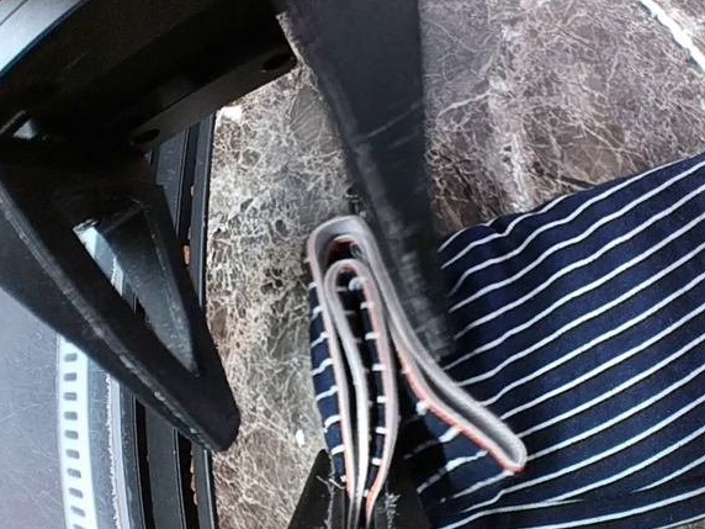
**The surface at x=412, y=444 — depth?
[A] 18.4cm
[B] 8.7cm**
[B] 8.7cm

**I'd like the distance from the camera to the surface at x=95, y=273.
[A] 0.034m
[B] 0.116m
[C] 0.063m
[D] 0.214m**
[C] 0.063m

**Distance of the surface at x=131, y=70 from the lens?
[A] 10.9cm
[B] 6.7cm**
[B] 6.7cm

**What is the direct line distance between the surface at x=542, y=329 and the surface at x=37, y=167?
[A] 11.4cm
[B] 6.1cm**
[A] 11.4cm

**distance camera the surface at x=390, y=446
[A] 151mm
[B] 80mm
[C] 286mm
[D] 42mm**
[B] 80mm

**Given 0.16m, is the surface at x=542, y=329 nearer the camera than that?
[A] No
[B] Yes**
[B] Yes

